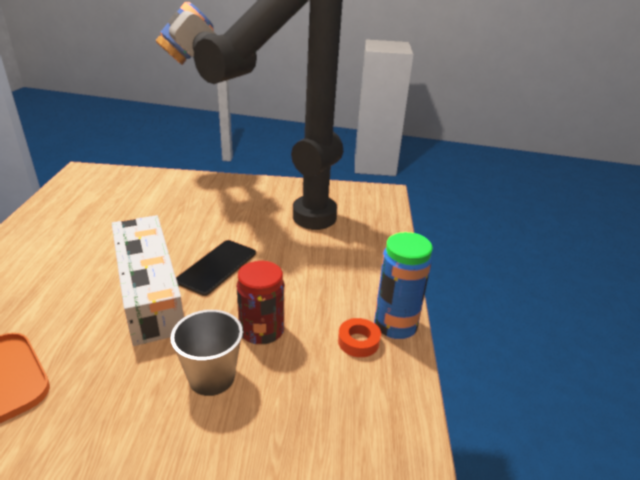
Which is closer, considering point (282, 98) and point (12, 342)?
point (12, 342)

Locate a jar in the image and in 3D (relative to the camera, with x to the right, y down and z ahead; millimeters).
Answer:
[261,302], at (-76, 81, 655)

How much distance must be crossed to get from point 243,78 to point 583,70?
2.330 m

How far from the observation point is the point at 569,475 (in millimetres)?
1509

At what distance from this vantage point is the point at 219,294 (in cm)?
79.1

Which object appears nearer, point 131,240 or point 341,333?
point 341,333

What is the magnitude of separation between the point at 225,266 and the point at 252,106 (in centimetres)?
323.3

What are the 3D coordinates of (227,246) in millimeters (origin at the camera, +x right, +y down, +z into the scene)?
(-163, 11, 887)

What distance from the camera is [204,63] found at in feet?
2.524

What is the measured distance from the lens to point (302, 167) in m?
0.903

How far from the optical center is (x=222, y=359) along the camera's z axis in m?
0.586

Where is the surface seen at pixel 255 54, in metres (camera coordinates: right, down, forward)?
(-0.102, -0.293, 0.794)

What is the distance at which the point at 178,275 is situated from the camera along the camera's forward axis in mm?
813

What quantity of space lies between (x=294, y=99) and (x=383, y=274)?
10.764ft

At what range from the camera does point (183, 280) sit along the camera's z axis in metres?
0.803

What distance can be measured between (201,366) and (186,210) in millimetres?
480

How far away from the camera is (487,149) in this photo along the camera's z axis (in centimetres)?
356.6

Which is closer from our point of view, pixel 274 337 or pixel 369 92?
pixel 274 337
